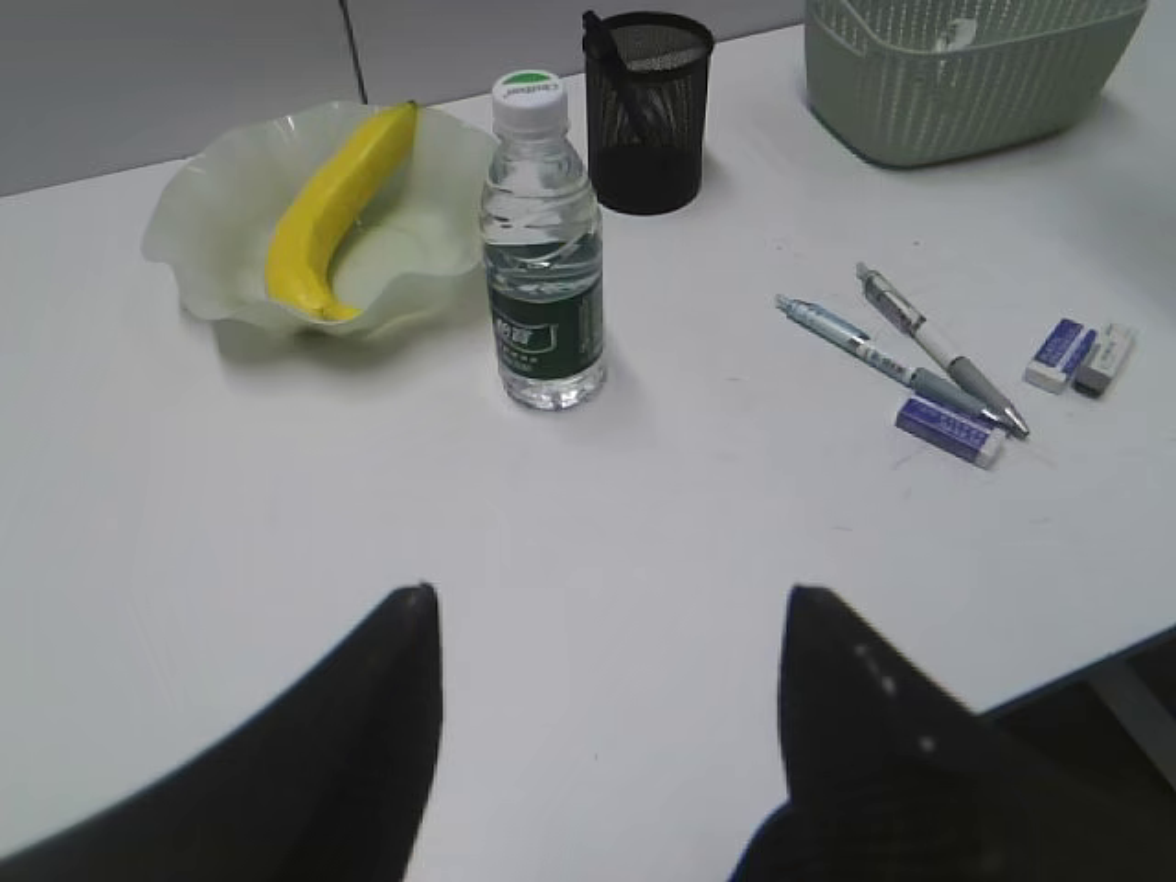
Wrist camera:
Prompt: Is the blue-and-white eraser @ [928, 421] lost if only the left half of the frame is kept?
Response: yes

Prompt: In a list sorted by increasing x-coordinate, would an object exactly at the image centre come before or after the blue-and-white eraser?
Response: before

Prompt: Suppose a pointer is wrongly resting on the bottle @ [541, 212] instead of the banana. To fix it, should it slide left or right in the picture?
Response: left

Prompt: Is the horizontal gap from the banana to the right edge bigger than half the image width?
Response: yes

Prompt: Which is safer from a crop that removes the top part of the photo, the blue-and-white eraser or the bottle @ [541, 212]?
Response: the blue-and-white eraser

